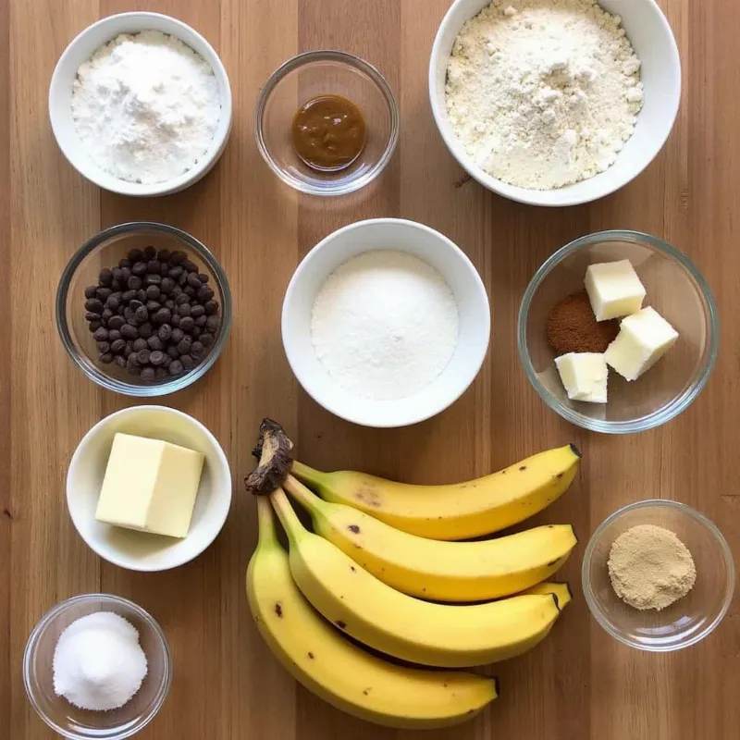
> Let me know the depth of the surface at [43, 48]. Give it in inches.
It's 28.8 in away.
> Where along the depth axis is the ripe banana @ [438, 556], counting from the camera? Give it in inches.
It's roughly 27.5 in from the lens.
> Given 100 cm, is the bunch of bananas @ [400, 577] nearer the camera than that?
Yes
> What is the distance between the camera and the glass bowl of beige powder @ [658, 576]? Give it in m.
Maybe 0.729 m.
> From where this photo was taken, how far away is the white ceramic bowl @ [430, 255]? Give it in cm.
70.9 cm from the camera.
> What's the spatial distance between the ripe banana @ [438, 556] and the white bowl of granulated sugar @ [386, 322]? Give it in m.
About 0.155 m, straight-line.
